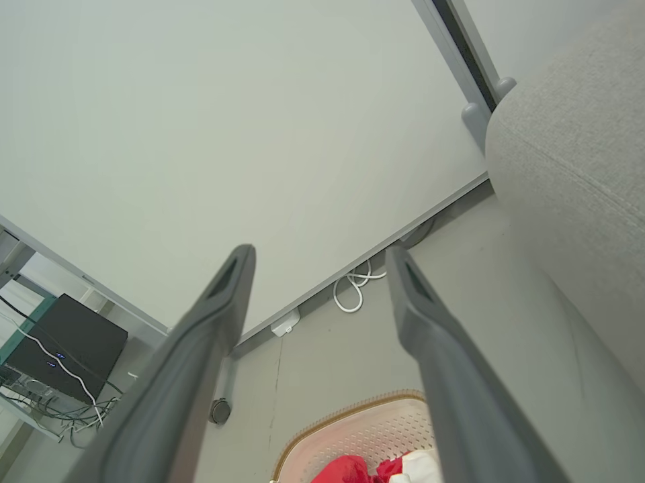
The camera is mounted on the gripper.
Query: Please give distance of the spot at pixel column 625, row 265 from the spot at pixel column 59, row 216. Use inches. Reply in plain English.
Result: Taking depth into account, the spot at pixel column 625, row 265 and the spot at pixel column 59, row 216 are 38.2 in apart.
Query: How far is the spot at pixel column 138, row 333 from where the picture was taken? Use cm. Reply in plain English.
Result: The spot at pixel column 138, row 333 has a depth from the camera of 199.8 cm.
